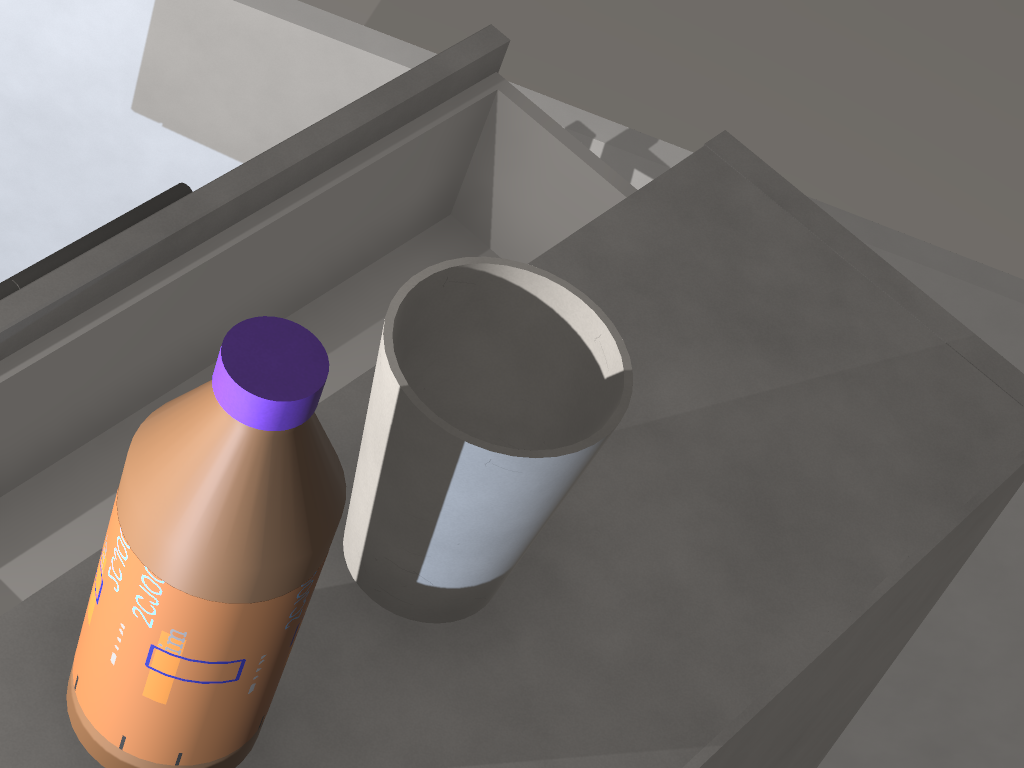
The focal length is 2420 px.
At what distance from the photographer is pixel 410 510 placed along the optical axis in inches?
30.94

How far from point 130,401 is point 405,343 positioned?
23.5cm

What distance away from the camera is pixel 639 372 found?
940 millimetres

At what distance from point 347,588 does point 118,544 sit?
150mm

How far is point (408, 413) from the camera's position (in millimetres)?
754

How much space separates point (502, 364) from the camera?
0.826 meters

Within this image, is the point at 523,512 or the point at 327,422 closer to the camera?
the point at 523,512

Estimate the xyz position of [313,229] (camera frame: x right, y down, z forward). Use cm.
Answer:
(-8.4, -6.6, 102.5)

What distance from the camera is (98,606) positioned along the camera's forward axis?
0.727 m

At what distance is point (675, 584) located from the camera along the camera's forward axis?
87.8 centimetres

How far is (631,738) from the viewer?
0.830 m

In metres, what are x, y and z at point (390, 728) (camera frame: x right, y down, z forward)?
(-0.040, 0.115, 0.805)

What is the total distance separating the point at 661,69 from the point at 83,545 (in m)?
2.273

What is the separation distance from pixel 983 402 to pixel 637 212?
0.161 metres

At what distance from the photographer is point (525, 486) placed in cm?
76.3

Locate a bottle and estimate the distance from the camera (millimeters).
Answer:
(210, 559), 675 millimeters

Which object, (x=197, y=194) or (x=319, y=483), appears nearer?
(x=319, y=483)
